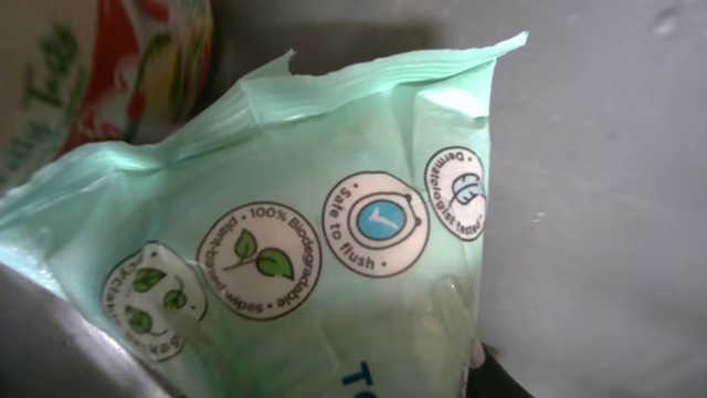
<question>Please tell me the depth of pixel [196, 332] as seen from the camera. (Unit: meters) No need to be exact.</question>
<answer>0.07 meters.</answer>
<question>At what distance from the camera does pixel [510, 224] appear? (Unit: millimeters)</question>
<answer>112 millimeters.</answer>
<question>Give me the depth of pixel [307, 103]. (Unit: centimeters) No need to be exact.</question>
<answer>8 centimeters.</answer>
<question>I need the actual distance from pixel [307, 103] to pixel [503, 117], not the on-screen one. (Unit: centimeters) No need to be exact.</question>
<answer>6 centimeters.</answer>
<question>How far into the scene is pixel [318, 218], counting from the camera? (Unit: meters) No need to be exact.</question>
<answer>0.08 meters.</answer>
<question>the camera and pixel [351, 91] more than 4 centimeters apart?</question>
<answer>Yes.</answer>
